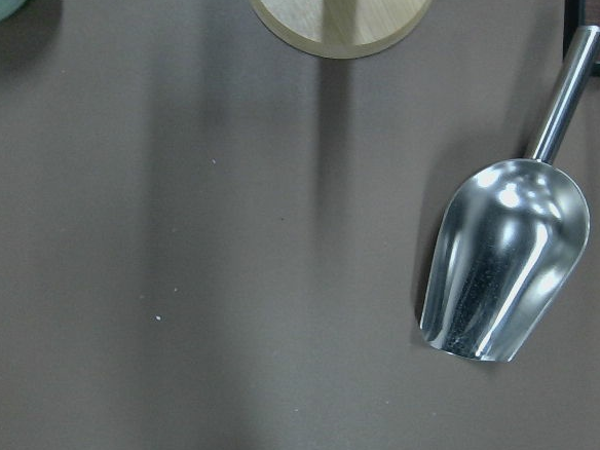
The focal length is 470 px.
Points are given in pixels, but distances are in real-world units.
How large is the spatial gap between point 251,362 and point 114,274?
0.116m

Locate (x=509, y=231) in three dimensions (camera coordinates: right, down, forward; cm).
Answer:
(13.9, 0.4, 31.3)

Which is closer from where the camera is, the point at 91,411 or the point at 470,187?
the point at 470,187

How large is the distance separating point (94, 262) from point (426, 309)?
0.238 metres

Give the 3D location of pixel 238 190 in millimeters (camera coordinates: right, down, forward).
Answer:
(-44, -25, 346)

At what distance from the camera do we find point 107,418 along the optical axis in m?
0.340

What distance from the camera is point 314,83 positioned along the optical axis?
350 millimetres

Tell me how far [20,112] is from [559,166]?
399 mm

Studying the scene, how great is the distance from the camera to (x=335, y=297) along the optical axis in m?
0.349

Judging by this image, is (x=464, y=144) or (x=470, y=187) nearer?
(x=470, y=187)

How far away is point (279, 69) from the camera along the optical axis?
34.9cm

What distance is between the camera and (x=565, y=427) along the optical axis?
0.357m

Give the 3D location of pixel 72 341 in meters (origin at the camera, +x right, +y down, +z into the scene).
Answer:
(-0.161, 0.083, 0.339)

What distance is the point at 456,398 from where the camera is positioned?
35.3 cm

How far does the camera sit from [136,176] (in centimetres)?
34.2

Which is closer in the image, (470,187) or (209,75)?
(470,187)

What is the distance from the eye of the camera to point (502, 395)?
13.98 inches

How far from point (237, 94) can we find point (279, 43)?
4.9 centimetres

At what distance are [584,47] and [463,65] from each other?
0.079m

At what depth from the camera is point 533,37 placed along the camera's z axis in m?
0.359

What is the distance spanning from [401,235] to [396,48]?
0.140 m
